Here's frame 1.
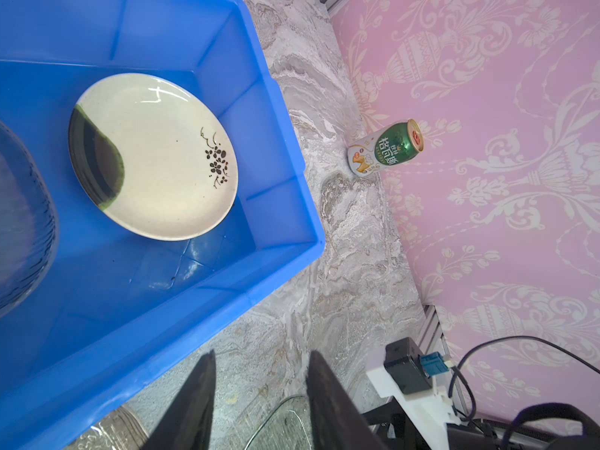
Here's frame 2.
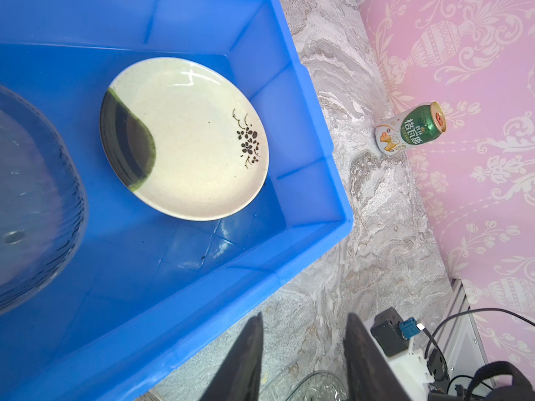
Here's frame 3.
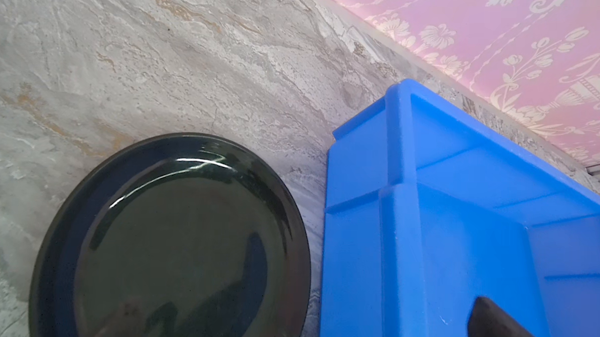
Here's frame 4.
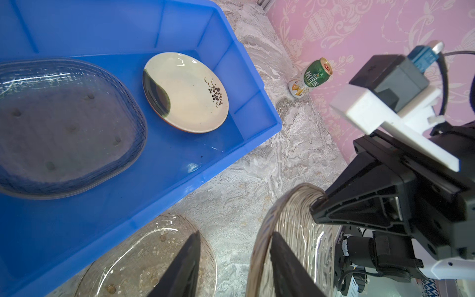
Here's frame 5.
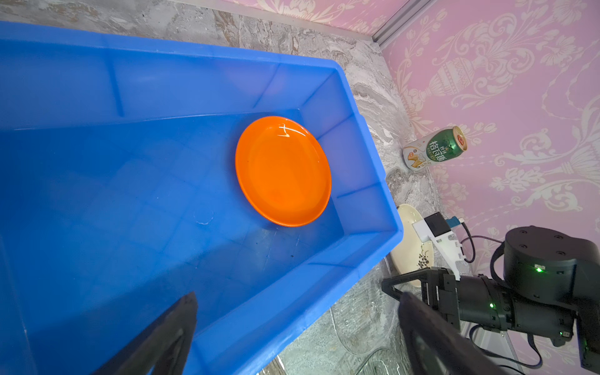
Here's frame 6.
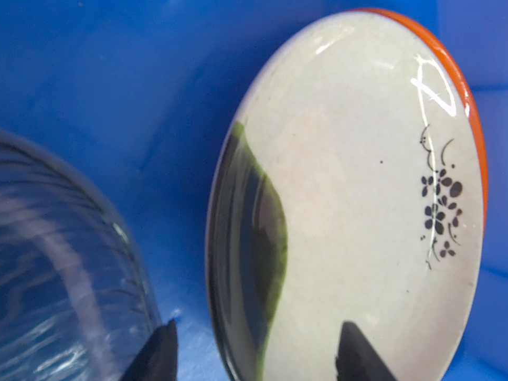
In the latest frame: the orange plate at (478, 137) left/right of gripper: right
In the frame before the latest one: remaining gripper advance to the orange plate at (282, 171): 8.3 in
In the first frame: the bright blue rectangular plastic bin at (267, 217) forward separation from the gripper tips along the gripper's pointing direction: 7.7 in
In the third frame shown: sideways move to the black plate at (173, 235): left 3.0 in
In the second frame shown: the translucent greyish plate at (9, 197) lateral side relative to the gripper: left
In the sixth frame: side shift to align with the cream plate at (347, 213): right 1.5 in
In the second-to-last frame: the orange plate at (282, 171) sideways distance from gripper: left 0.7 in
